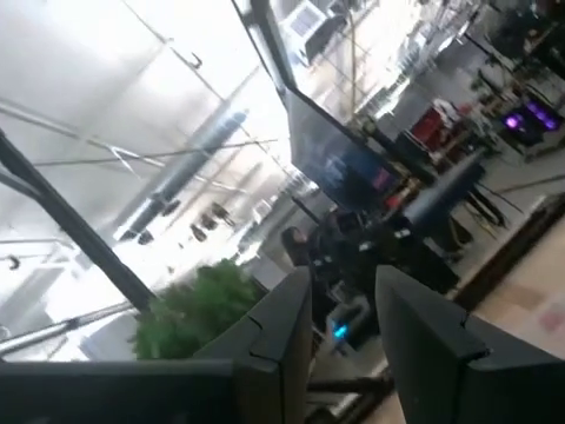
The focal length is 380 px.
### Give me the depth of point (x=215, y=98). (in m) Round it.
3.69 m from the camera.

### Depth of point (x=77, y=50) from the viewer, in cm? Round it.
About 251 cm from the camera.

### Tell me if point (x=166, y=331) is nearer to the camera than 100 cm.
yes

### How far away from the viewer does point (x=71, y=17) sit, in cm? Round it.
Point (x=71, y=17) sits about 235 cm away.

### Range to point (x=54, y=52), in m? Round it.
About 2.42 m.

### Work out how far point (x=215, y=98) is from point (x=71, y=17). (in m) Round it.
Looks like 1.48 m.

